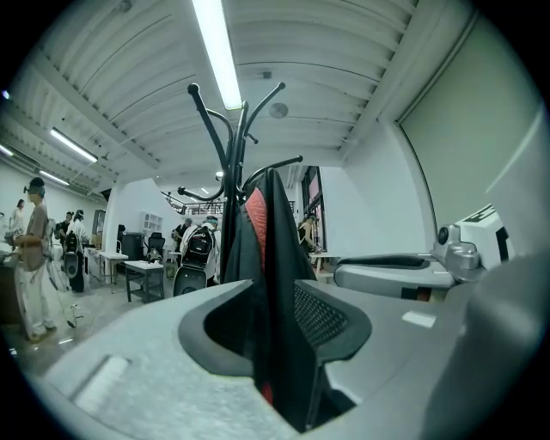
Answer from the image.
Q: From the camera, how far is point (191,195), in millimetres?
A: Point (191,195) sits about 289 mm away.
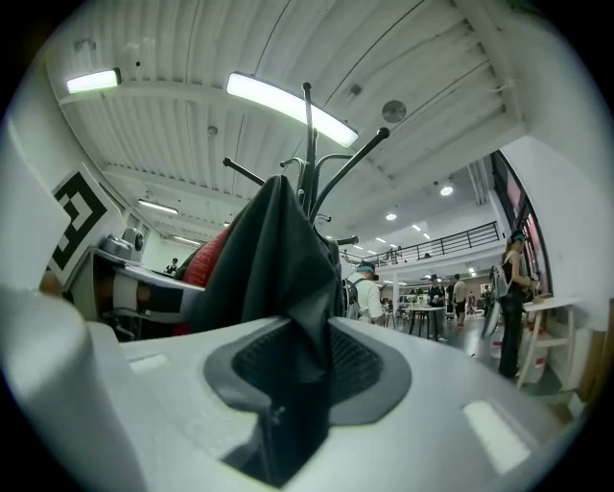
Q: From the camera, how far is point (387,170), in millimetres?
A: Point (387,170) sits about 1741 mm away.
